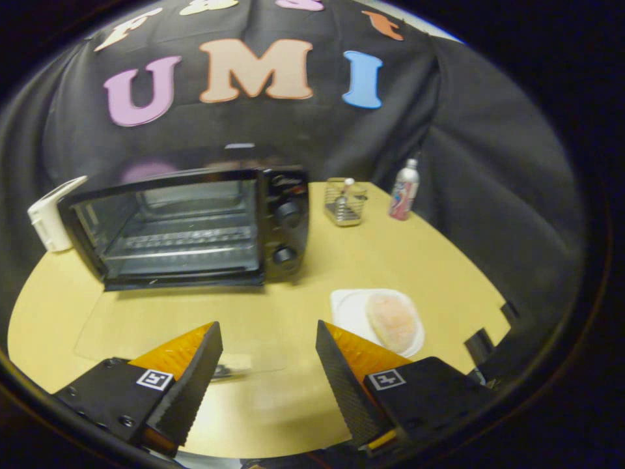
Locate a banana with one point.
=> Not visible.
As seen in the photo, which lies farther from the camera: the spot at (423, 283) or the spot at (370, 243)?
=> The spot at (370, 243).
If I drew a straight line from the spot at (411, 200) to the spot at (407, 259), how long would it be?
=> 8.6 inches.
